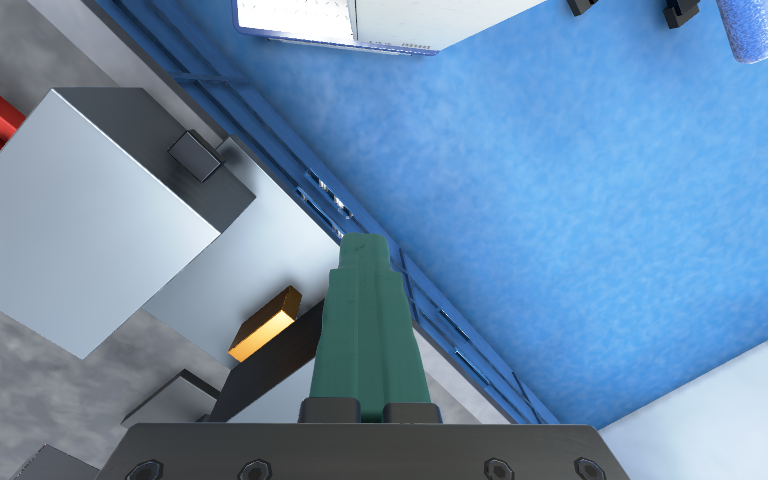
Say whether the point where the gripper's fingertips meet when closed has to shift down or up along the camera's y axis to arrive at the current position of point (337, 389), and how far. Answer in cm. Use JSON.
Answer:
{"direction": "down", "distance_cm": 2.9}

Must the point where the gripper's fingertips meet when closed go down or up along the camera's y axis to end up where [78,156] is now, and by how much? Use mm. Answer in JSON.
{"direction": "up", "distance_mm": 72}

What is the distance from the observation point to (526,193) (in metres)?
1.375

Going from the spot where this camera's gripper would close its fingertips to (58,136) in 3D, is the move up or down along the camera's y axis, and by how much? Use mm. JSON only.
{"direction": "up", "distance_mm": 86}

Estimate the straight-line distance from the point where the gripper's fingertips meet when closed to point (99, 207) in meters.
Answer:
0.269

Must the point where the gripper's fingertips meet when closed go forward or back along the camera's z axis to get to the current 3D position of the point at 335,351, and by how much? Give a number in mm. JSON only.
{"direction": "back", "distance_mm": 80}

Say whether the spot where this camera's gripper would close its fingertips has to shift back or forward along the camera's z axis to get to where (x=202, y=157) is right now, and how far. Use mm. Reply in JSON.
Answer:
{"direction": "forward", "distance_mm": 148}

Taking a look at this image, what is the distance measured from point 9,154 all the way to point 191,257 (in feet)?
0.503

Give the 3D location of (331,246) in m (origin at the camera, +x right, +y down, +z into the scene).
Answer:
(-0.070, 0.009, 0.451)

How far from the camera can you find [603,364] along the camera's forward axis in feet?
5.869

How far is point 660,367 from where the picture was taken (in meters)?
1.824

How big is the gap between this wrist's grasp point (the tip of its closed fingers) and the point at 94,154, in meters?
0.260

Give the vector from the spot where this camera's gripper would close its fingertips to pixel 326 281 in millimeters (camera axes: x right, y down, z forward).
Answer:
(-70, 53, 305)

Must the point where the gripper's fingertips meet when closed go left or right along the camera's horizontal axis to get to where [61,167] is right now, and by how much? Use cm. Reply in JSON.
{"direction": "left", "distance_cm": 25.4}

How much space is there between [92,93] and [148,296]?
185 mm

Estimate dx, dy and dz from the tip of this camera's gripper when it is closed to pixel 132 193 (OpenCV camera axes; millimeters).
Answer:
(-204, -44, 123)

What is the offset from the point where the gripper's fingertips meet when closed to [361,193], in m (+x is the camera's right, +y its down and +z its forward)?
(-0.078, -0.186, 1.165)

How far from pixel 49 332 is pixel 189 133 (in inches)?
9.83

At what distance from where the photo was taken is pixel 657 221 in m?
1.464

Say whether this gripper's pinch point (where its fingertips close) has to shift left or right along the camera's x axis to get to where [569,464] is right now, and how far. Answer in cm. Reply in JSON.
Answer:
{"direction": "right", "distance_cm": 4.0}
